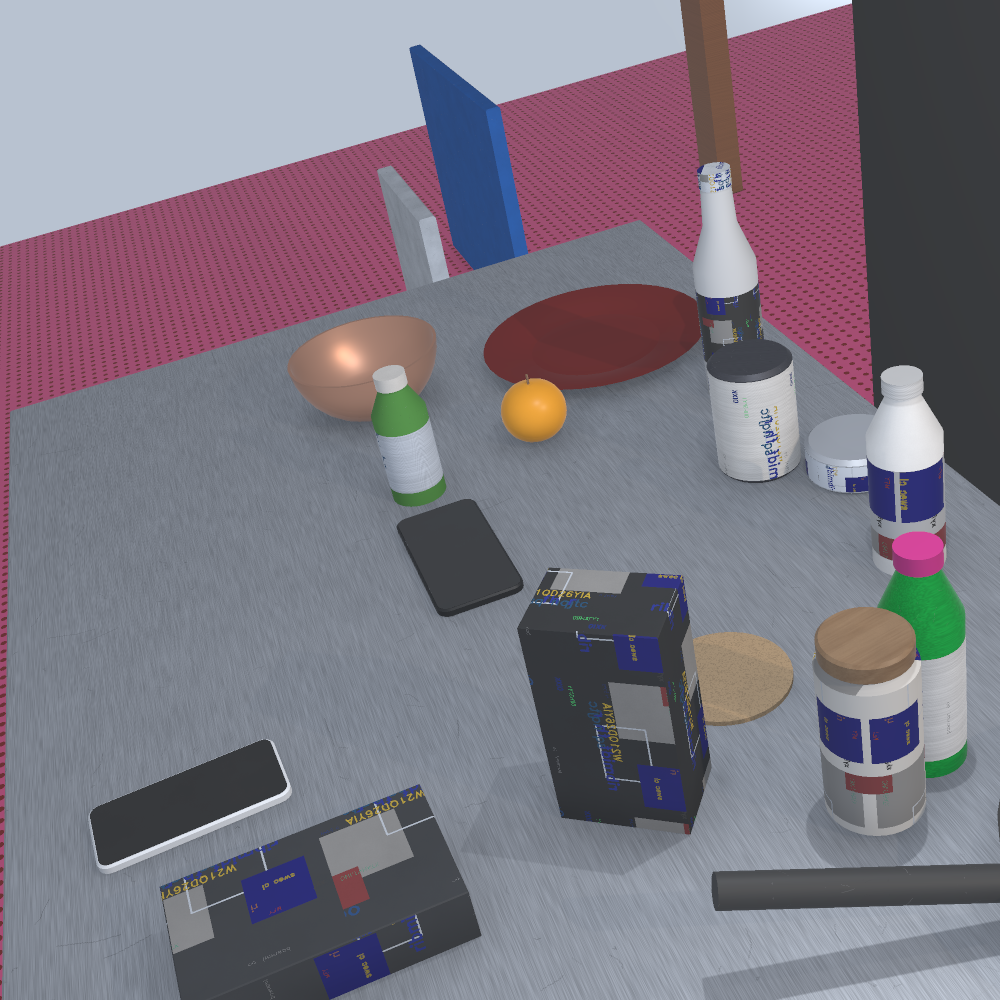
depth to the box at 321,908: 0.86 m.
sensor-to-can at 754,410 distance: 1.19 m.
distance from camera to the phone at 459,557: 1.21 m.
